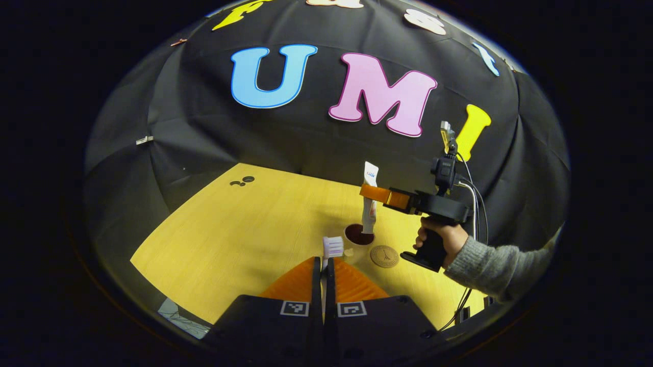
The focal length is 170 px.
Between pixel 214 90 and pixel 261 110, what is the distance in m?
0.265

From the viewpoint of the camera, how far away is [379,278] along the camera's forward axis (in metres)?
0.335

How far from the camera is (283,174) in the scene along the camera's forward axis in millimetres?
735

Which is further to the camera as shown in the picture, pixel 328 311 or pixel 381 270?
pixel 381 270

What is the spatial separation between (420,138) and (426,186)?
27.4 centimetres

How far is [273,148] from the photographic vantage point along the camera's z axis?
2.154 feet

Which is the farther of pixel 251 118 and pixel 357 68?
pixel 251 118

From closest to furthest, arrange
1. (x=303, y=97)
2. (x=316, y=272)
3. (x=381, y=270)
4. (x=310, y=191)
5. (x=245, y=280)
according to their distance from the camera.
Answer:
1. (x=316, y=272)
2. (x=245, y=280)
3. (x=381, y=270)
4. (x=303, y=97)
5. (x=310, y=191)

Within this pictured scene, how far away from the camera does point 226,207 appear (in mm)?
466

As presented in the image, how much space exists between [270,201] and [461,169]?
2.855ft

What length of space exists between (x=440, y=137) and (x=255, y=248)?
782 mm

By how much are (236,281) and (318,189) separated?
49.0cm

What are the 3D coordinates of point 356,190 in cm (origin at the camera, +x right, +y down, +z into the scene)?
(13.6, 1.0, 71.8)

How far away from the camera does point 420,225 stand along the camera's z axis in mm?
564

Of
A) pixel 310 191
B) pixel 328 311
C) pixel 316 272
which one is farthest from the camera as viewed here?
pixel 310 191

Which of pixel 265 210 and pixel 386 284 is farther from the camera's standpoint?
pixel 265 210

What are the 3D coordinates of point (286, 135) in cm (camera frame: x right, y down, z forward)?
(-15.4, -23.9, 60.2)

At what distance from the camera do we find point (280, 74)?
1.368ft

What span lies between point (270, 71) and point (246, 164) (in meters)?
0.519

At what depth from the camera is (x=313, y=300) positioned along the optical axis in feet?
0.240

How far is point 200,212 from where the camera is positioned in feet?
1.347

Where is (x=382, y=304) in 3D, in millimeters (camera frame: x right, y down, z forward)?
(30, 69, 61)

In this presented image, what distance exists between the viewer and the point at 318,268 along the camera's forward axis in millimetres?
115
